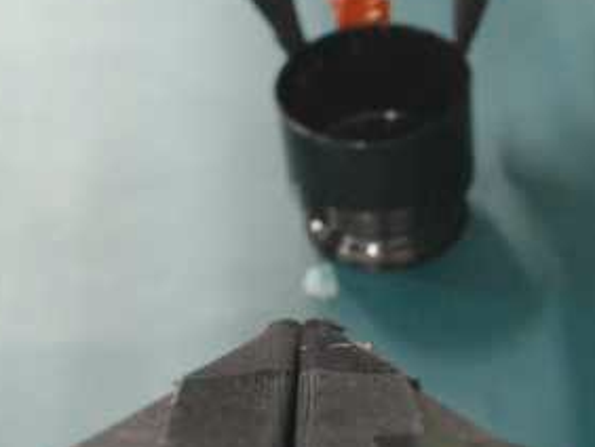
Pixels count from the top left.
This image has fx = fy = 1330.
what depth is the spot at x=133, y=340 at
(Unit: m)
0.490 meters.

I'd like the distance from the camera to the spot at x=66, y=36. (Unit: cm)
65.4 centimeters.

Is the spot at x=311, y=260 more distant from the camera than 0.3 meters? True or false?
True.

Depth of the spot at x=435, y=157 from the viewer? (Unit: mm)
459 millimeters.

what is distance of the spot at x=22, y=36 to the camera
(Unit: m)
0.659 meters.

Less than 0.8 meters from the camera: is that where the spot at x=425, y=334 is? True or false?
True.

